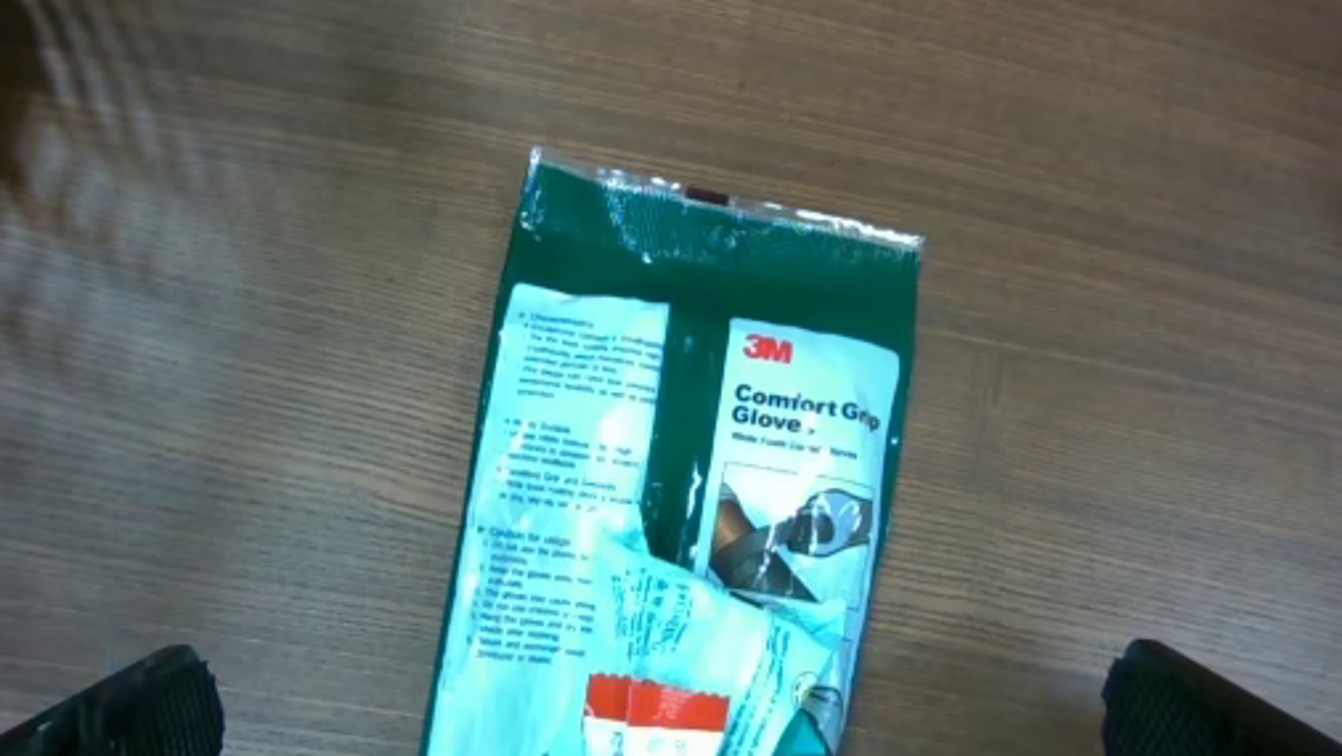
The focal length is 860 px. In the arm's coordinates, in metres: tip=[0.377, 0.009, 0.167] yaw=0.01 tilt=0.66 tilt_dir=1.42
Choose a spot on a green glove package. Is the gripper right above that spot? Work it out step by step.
Green glove package: pixel (685, 449)
Going straight down, the gripper lands at: (601, 614)
Error right in the picture: about 0.026 m
Error up in the picture: about 0.048 m
Picture right, in the arm's axes = (cos(yaw), sin(yaw)) = (cos(0.01), sin(0.01)) = (1.000, 0.010)
Picture up, in the arm's axes = (-sin(yaw), cos(yaw)) = (-0.010, 1.000)
Move = error right * picture right + error up * picture up = 0.026 * (1.000, 0.010) + 0.048 * (-0.010, 1.000) = (0.026, 0.048) m
New position = tip + move = (0.377, 0.009) + (0.026, 0.048) = (0.403, 0.057) m
Distance to move = sqrt(0.026^2 + 0.048^2) = 0.055 m
Lined up (within 0.02 m)? 0.055 >= 0.02, so no
